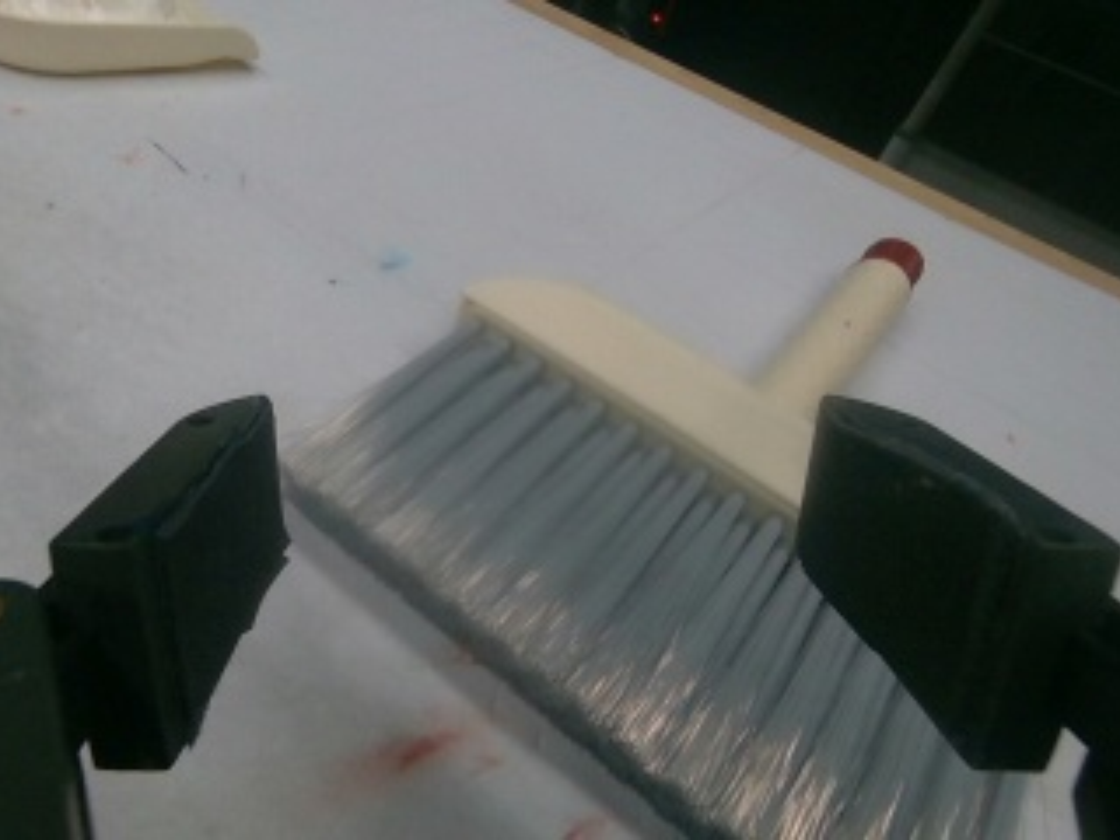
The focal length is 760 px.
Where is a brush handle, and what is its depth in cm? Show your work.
Position in the image: (834, 341)
Edge pixels: (821, 306), (873, 348)
Size in pixels = sqrt((873 - 821)^2 + (348 - 306)^2) = 67 px
Actual size ≈ 2.1 cm
Distance = focal length * actual size / size in pixels = 760 * 2.1 / 67 = 23.8 cm
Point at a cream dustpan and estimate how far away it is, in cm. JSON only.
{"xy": [92, 50], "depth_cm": 27.5}
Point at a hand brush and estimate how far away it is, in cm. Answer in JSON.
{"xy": [558, 477], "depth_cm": 17.5}
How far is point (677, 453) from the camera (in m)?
0.182
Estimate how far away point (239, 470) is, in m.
0.085
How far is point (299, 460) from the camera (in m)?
0.169
